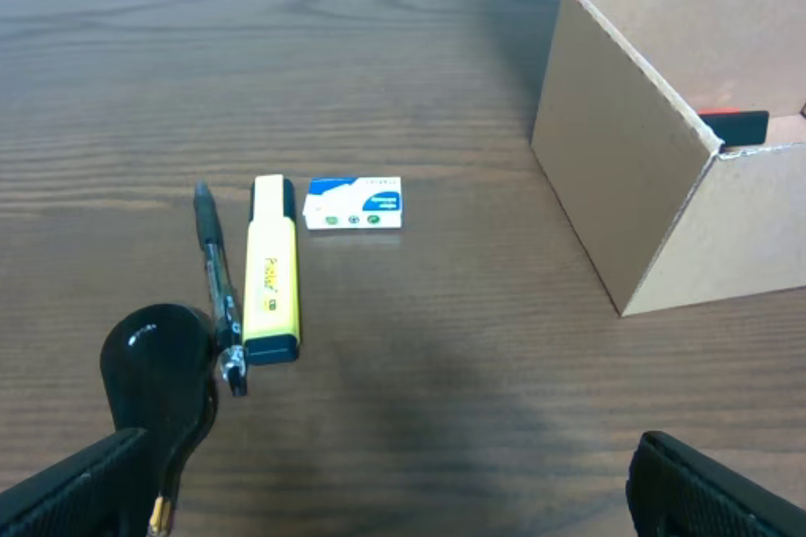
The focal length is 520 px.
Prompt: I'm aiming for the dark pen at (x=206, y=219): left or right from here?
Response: left

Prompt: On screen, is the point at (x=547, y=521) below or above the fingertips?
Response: below

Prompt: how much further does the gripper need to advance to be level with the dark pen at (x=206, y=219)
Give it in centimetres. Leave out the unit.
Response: 19.7

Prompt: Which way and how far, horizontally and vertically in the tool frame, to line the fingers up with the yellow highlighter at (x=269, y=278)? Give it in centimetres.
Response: 5.7 to the left, 3.8 down

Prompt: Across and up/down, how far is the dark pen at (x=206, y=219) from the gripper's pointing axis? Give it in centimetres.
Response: 10.1 to the left, 2.4 down

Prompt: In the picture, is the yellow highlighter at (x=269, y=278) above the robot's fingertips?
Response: yes

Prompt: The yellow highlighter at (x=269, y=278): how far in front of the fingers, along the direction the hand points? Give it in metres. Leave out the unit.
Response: 0.152

